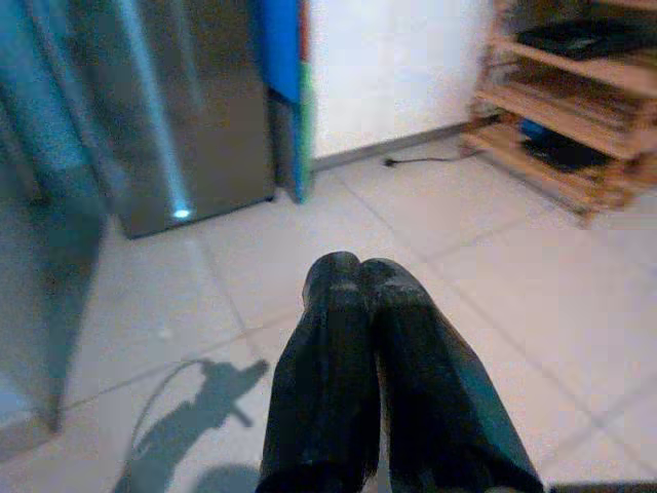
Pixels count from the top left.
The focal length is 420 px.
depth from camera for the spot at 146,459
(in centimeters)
About 77 cm.

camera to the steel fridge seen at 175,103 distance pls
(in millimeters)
It's about 1017 mm away.

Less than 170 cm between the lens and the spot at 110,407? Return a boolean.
True

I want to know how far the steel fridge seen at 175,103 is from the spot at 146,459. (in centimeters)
The distance is about 78 cm.

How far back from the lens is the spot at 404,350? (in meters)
Maybe 0.07 m.

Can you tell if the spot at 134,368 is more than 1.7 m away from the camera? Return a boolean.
False

